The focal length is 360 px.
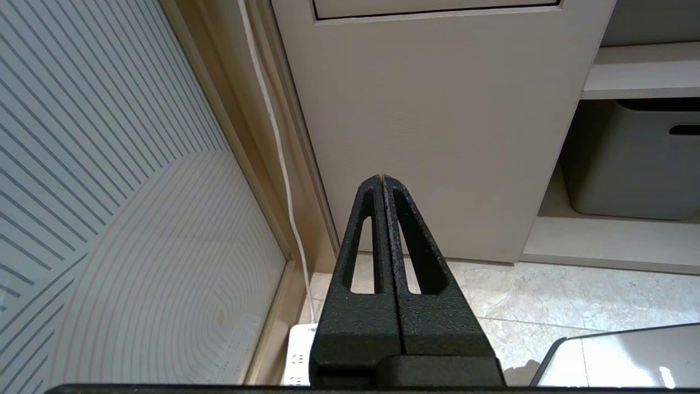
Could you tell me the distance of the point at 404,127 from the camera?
579mm

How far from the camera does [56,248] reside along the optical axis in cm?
29.7

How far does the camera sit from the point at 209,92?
471 mm

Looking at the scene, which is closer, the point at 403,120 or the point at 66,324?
the point at 66,324

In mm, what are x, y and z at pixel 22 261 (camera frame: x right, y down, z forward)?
(-249, 47, 273)

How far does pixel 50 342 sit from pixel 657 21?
0.812m

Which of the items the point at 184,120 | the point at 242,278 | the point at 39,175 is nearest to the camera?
the point at 39,175

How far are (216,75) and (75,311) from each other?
1.014ft

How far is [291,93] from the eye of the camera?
543 millimetres

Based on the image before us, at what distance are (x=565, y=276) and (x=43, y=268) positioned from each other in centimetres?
88.7

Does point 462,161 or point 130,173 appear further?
point 462,161

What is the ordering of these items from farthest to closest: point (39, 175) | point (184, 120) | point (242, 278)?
point (242, 278) > point (184, 120) > point (39, 175)

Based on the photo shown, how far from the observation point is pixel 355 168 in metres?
0.670

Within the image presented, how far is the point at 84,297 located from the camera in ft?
1.065

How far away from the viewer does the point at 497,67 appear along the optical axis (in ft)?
1.570

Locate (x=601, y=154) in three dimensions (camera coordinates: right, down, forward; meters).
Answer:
(0.496, -0.091, 0.708)

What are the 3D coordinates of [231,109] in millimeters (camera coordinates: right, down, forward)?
(-167, -128, 505)

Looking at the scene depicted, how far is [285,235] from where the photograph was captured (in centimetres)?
72.4

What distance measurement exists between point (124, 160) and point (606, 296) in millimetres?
889

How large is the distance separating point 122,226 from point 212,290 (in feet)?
0.633

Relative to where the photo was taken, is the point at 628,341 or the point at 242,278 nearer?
the point at 628,341

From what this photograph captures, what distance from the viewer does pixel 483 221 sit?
0.722 m

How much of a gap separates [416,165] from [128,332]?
0.482 m
